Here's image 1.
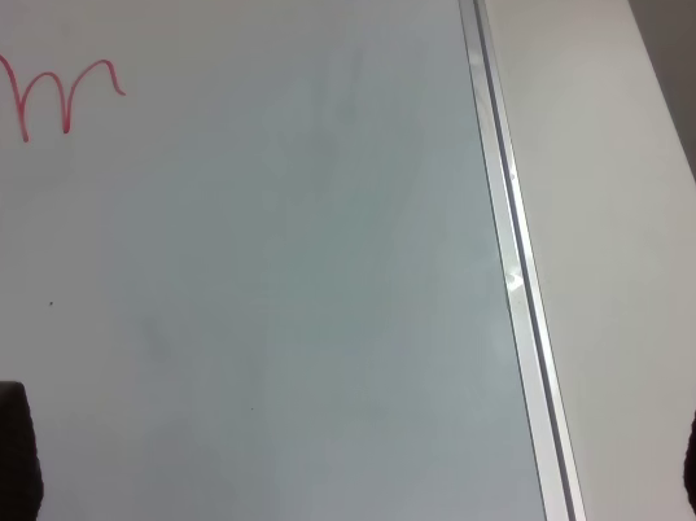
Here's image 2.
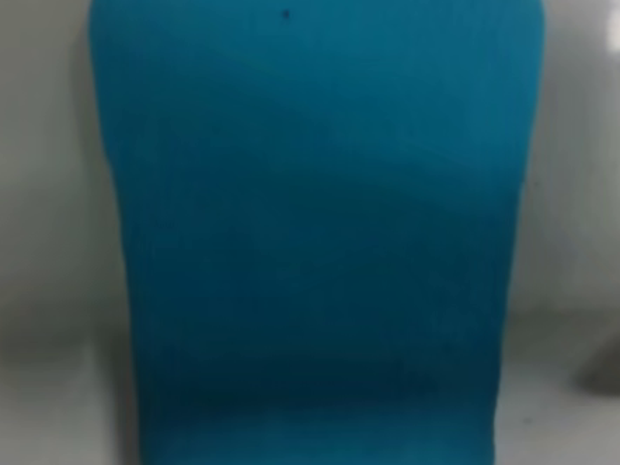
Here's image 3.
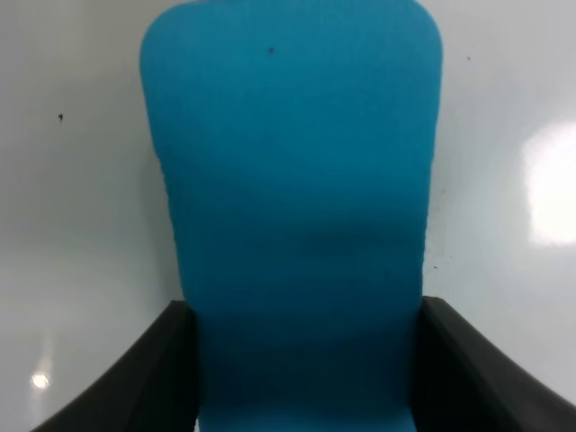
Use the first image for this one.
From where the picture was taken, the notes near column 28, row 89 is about 52.8 centimetres away.
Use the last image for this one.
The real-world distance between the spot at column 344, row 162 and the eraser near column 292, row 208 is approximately 1.4 centimetres.
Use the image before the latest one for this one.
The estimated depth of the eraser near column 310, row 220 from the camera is 11.6 centimetres.
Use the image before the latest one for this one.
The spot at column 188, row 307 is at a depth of 12.0 centimetres.
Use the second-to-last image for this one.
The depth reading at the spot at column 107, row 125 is 11.1 centimetres.
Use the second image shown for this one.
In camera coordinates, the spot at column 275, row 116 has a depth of 11.0 centimetres.
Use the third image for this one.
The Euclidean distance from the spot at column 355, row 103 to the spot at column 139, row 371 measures 6.1 centimetres.
